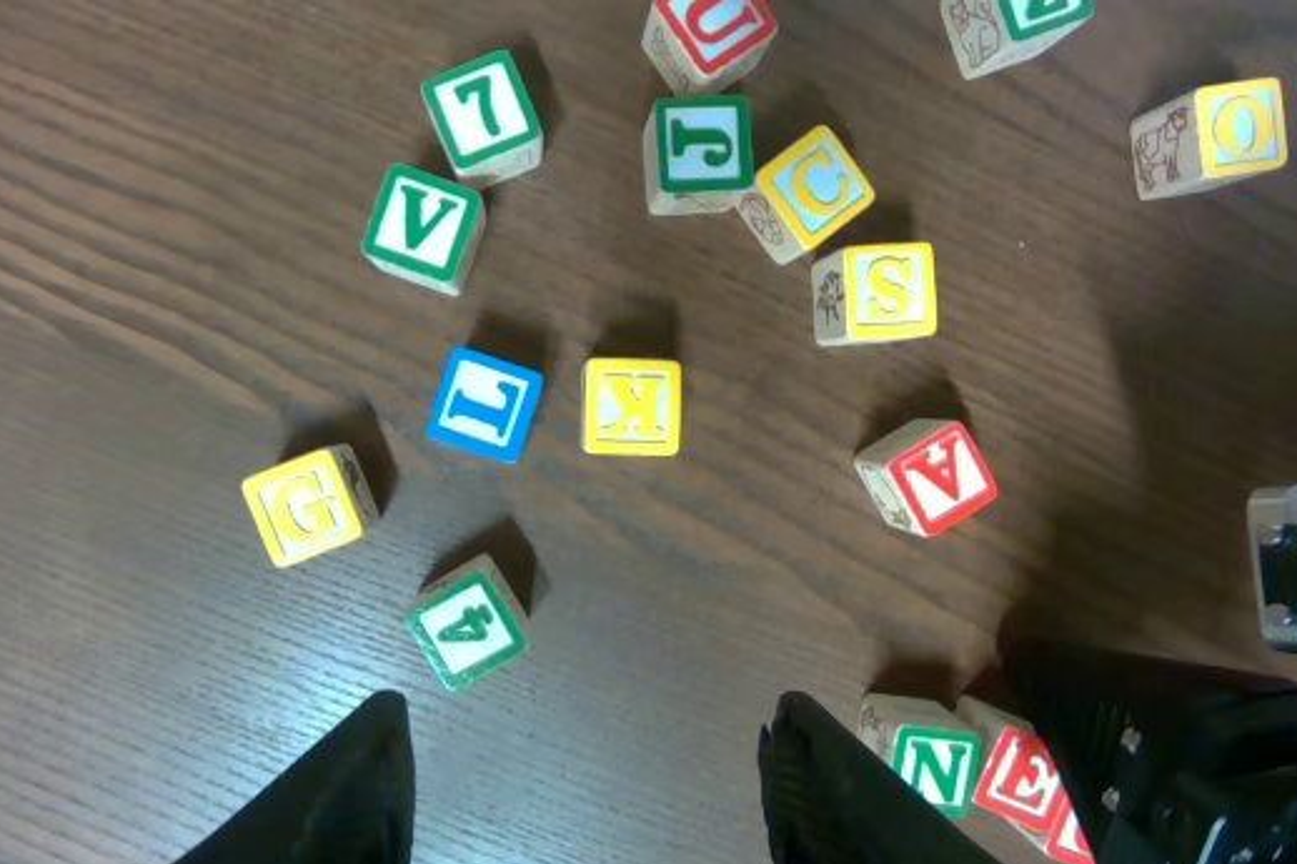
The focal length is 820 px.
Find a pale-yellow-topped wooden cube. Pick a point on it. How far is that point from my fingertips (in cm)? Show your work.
Where the fingertips would meet: pixel (573, 739), depth: about 9.5 cm
Pale-yellow-topped wooden cube: pixel (311, 502), depth: about 25.4 cm
Forward = object depth - fingertip depth = 25.4 - 9.5 = 15.9 cm
Right of the fingertips: about -8.3 cm
Down from the fingertips: about -1.8 cm
Total distance = sqrt(forward^2 + right^2 + down^2) = sqrt(15.9^2 + (-8.3)^2 + (-1.8)^2) = 18.0 cm
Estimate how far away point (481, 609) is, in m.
0.259
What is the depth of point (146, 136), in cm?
27.5
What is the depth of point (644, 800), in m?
0.297
